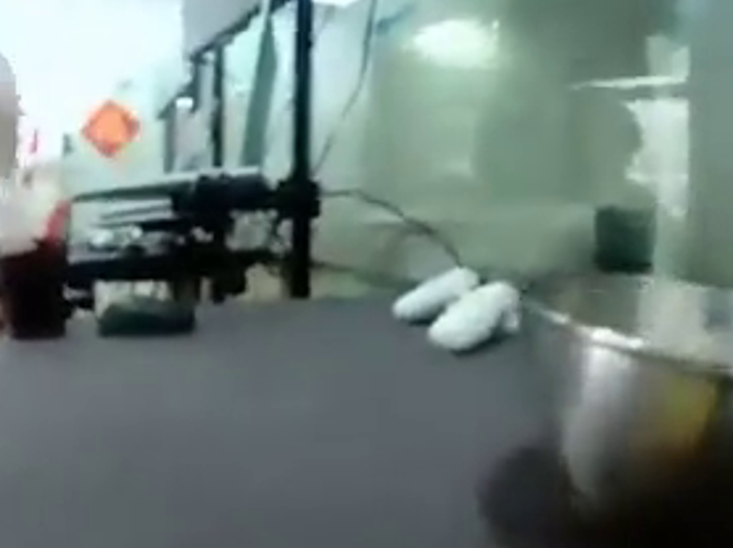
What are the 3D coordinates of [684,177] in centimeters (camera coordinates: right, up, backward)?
(38.7, 13.3, -59.4)

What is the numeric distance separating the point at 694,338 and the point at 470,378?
19.2 centimetres

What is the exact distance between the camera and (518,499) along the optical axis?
0.722 feet

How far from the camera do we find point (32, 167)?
47.4 centimetres

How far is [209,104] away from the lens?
133.5 cm

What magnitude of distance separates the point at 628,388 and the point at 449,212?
2.971 feet

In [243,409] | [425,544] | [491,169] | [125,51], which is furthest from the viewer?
[125,51]

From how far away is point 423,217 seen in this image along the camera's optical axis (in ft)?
3.576

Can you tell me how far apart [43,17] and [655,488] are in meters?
3.632

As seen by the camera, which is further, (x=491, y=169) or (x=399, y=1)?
(x=399, y=1)

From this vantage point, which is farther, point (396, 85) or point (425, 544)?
point (396, 85)

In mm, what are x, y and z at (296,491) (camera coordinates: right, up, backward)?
(-29, -92, -222)

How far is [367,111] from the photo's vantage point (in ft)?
4.050

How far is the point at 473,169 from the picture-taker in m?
0.948

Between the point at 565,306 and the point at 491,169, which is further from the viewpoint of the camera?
the point at 491,169

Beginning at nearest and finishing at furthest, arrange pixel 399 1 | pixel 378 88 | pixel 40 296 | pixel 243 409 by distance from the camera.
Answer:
1. pixel 243 409
2. pixel 40 296
3. pixel 399 1
4. pixel 378 88

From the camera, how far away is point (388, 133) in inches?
46.11

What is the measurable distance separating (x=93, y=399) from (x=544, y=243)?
0.678m

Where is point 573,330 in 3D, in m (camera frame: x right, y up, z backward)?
(0.054, -0.013, -0.138)

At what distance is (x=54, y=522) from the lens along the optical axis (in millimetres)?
179

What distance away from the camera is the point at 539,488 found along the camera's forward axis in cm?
22.9

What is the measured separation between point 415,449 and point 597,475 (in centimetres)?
13.7

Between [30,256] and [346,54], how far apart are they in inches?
39.91
